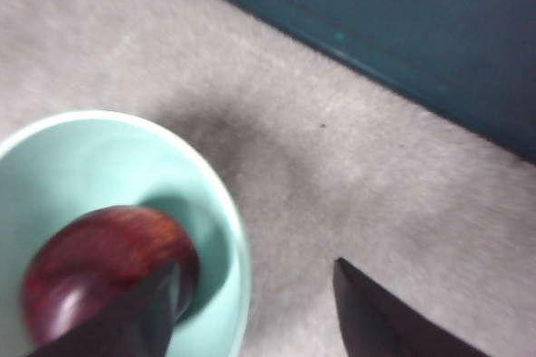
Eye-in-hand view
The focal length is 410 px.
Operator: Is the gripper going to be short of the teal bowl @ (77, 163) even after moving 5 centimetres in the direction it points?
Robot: yes
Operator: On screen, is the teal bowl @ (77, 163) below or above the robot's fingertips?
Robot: In the camera image, the teal bowl @ (77, 163) is above the robot's fingertips.
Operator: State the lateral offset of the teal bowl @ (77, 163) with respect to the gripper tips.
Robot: That's 3.1 inches to the left.
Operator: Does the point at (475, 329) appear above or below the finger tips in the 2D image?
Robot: In the 2D image, the point at (475, 329) is below the finger tips.
